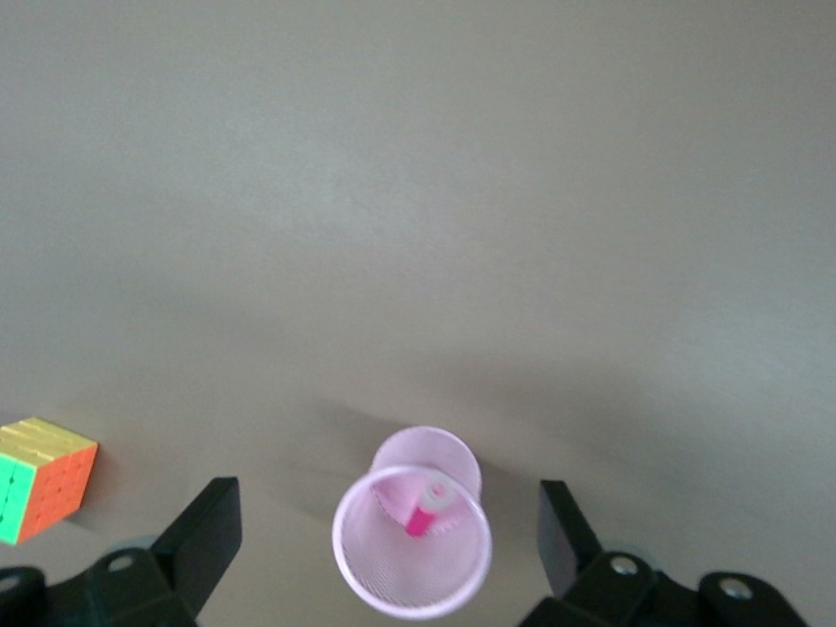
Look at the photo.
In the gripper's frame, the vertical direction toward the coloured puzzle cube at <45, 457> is down.
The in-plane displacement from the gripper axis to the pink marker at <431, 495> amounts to 17 millimeters to the right and 77 millimeters down.
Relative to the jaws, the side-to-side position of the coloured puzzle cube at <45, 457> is 260 millimeters to the left.
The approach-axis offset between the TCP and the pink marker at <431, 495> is 181 millimeters.
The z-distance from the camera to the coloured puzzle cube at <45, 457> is 360 millimeters.
